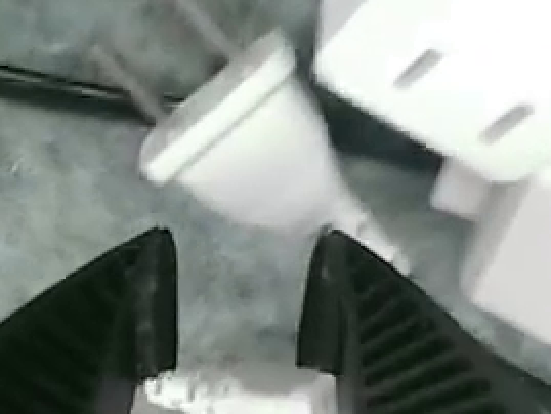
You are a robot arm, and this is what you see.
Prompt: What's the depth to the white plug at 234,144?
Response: 4.6 inches

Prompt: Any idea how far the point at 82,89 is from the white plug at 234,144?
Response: 1.1 inches

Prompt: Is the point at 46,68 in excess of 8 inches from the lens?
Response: No

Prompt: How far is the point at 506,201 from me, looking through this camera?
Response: 4.6 inches

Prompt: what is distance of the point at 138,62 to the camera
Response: 5.0 inches

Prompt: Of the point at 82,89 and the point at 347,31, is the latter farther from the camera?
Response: No

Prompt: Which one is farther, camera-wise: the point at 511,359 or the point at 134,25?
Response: The point at 511,359

